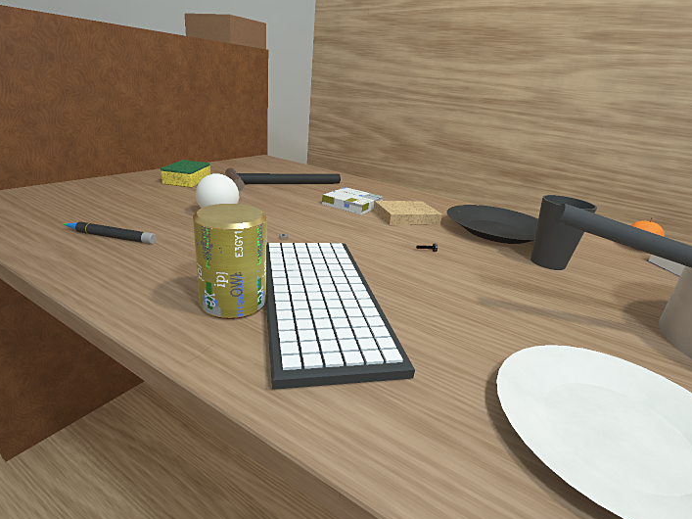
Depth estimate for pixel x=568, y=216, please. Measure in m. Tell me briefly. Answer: Around 0.436 m.
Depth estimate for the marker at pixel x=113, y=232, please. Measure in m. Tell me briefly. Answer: Around 0.580 m.
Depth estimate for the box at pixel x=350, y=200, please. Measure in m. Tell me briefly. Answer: Around 0.823 m.
